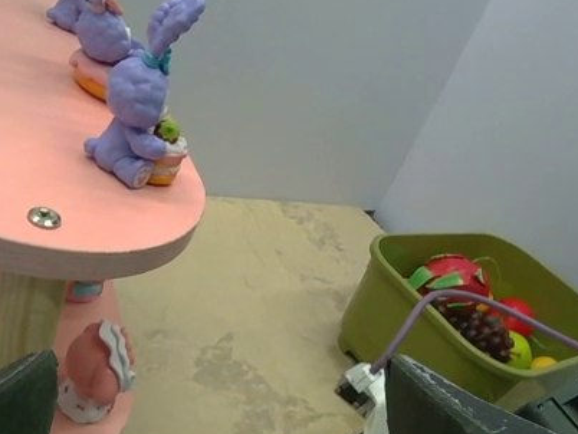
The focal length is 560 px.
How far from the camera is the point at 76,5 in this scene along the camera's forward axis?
422 millimetres

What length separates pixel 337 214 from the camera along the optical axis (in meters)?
1.243

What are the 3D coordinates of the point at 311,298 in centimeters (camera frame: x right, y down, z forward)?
(3.6, 13.5, 92.2)

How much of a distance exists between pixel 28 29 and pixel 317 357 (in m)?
0.569

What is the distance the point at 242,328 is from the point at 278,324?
66 millimetres

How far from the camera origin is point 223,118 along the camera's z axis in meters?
1.004

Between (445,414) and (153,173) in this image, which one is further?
(153,173)

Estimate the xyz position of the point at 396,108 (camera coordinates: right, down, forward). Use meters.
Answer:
(0.219, -0.222, 1.203)

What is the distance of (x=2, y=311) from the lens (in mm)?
221

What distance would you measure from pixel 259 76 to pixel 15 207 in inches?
31.98

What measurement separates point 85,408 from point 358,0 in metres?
0.866

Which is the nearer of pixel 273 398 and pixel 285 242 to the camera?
pixel 273 398

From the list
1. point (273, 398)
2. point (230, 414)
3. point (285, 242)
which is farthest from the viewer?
point (285, 242)

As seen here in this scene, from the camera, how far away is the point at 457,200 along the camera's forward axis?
1187 millimetres

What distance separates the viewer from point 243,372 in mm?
710

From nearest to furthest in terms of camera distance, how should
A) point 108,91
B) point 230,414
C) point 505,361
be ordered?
1. point 108,91
2. point 230,414
3. point 505,361

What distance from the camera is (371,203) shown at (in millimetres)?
1346

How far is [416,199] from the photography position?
4.192 feet

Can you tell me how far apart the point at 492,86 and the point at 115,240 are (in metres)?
1.057

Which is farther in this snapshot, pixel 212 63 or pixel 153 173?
pixel 212 63

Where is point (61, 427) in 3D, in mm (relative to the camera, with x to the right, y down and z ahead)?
(-141, 130, 326)

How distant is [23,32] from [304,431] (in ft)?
1.705

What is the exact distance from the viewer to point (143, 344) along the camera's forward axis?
68.2 cm
